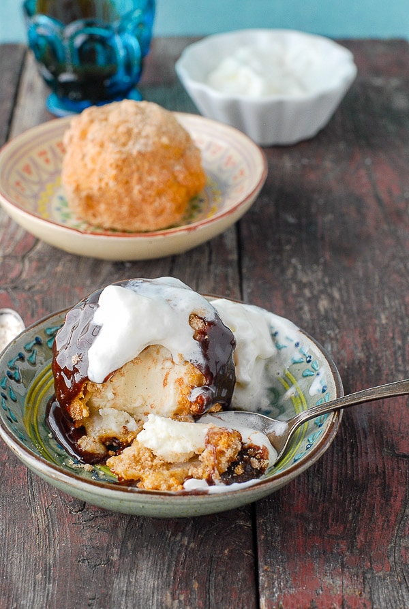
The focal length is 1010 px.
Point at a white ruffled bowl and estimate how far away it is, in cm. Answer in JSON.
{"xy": [270, 105], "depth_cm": 64.2}
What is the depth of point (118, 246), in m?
0.50
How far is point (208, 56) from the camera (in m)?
0.73
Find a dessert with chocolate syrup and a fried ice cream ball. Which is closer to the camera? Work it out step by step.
Dessert with chocolate syrup: pixel (151, 389), depth ≈ 39.3 cm
Fried ice cream ball: pixel (129, 166), depth ≈ 52.5 cm
Depths: 39.3 < 52.5
Answer: dessert with chocolate syrup
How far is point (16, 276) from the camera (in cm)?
53.0
